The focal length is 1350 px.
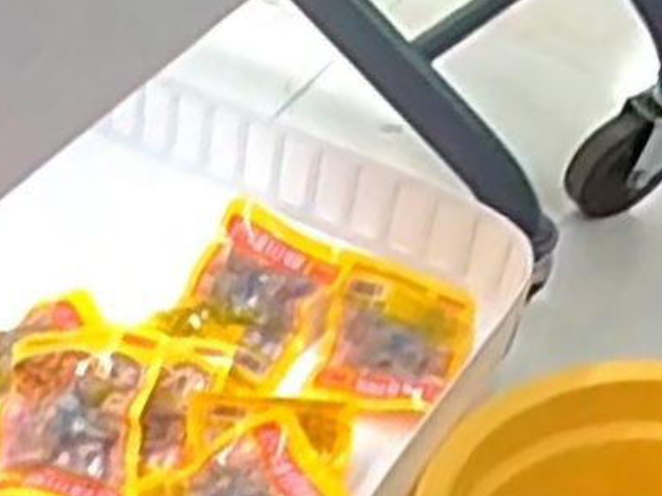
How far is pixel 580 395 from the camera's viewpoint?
2.485ft

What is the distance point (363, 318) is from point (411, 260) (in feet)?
0.208

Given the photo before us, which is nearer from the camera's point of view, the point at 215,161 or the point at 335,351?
the point at 335,351

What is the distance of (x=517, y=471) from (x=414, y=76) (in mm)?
239

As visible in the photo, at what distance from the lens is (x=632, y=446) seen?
0.770 metres

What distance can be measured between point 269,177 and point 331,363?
14.3 centimetres

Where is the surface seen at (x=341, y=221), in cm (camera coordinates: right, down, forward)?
(0.6, -1.6, 82.7)

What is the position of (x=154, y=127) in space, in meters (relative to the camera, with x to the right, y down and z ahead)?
(-0.116, -0.080, 0.888)

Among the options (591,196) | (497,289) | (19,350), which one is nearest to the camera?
(19,350)

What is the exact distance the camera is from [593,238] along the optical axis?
1058mm

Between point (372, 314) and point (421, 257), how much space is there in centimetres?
5.9

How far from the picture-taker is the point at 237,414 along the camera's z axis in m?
0.692

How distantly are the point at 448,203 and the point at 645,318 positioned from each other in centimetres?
36.6

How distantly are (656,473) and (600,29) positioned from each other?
0.424 m

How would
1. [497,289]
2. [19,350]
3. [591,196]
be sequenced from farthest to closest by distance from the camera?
1. [591,196]
2. [497,289]
3. [19,350]

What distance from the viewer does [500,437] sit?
739 mm

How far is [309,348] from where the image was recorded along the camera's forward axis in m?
0.757

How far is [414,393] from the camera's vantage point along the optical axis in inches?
28.49

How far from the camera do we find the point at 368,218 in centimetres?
81.5

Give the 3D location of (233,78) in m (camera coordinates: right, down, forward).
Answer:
(-0.096, -0.168, 1.340)

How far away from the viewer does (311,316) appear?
0.765 meters

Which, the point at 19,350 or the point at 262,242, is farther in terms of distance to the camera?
the point at 262,242

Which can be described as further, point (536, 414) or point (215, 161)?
point (215, 161)
